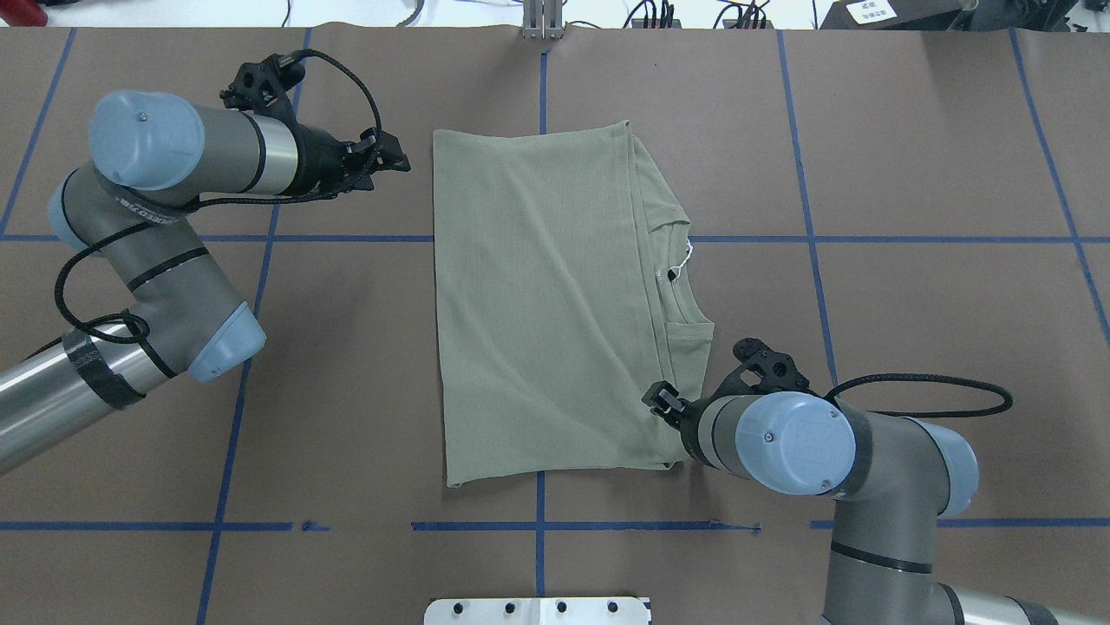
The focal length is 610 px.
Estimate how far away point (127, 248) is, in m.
0.532
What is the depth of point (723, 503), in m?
0.768
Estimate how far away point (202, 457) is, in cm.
78.3
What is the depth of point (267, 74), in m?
0.602
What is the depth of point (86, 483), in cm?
76.3
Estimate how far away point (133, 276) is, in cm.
54.1
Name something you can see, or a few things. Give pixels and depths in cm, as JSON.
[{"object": "aluminium frame post", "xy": [541, 19], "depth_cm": 99.1}, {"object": "red water bottle", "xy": [16, 13], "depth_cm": 112.1}]
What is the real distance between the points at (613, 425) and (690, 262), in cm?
27.0
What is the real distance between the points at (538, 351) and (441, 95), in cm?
46.7
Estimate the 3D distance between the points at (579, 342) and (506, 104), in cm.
42.1
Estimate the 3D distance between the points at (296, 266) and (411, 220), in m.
0.178
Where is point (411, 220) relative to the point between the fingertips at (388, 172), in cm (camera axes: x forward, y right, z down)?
13.4, -0.2, 4.2
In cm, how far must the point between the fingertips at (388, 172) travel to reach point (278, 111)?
16.6
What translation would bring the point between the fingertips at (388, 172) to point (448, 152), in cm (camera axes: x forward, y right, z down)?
16.0, 4.8, -6.8
